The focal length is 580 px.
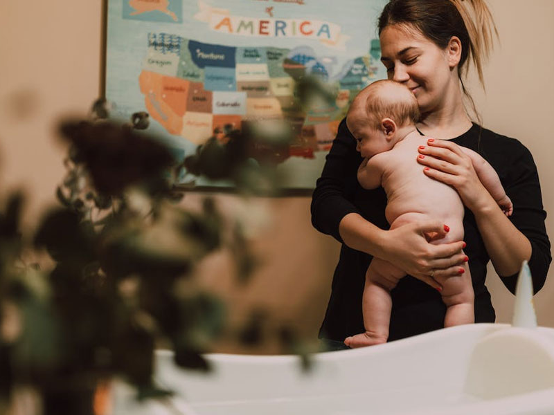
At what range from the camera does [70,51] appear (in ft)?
5.94

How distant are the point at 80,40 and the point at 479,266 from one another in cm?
134

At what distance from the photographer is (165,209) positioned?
292mm

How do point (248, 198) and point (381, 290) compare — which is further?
point (381, 290)

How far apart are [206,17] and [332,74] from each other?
445 millimetres

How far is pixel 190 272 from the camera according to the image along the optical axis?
0.28 meters

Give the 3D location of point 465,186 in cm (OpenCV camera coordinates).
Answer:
(45, -5, 138)

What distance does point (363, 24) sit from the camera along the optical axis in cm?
196

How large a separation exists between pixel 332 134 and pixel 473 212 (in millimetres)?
656

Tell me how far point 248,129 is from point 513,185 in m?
1.40

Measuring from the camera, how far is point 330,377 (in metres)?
0.88

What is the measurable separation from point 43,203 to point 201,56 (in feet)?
5.40

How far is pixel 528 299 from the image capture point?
938mm

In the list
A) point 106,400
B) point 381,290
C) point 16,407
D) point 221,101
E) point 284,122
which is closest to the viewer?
point 16,407

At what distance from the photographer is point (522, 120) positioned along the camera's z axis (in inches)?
82.0

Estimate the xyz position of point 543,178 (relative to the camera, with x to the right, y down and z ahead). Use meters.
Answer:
(0.96, -0.11, 2.08)

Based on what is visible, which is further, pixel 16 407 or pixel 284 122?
pixel 284 122

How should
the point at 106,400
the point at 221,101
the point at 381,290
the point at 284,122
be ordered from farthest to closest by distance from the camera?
the point at 221,101 > the point at 381,290 > the point at 106,400 > the point at 284,122

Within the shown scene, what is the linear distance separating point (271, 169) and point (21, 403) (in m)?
0.16

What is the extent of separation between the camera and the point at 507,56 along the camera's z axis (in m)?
2.08

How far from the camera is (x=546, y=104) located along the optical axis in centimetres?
210

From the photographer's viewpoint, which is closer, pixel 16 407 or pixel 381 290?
pixel 16 407

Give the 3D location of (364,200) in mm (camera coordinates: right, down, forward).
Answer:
(237, -18, 1576)
